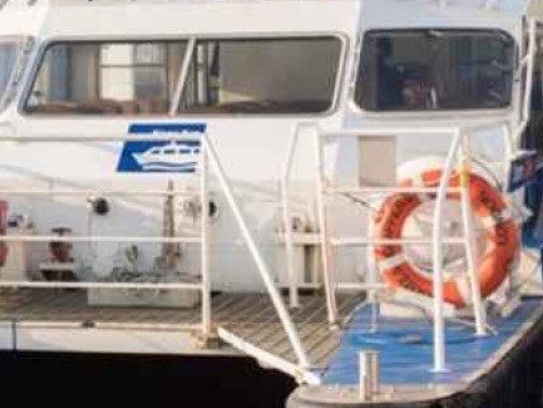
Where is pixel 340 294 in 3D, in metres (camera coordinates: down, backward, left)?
(0.49, -10.58, -0.38)

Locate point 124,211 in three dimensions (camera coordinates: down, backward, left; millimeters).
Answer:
(41, -10501, 800)

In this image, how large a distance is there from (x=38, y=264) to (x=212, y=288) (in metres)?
0.97

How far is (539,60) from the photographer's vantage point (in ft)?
40.1

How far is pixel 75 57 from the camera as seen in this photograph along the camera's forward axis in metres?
11.3

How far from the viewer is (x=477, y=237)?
915 cm

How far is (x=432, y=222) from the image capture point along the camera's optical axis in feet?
30.1

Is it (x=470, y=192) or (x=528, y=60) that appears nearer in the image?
(x=470, y=192)

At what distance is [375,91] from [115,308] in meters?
2.02

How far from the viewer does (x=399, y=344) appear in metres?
8.72

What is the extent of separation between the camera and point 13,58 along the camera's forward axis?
11.4 m

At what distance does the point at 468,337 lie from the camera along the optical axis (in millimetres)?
8873

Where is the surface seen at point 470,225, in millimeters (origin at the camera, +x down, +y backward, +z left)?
(95, -8620, -881)

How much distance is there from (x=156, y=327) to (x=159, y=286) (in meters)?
0.33

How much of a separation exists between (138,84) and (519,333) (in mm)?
3183

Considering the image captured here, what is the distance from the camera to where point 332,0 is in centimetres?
1114

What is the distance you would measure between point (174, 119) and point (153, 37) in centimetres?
57

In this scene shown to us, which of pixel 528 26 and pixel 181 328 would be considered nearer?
pixel 181 328

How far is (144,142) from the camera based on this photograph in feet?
35.5

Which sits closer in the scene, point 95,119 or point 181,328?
point 181,328

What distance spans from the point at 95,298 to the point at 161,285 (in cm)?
66
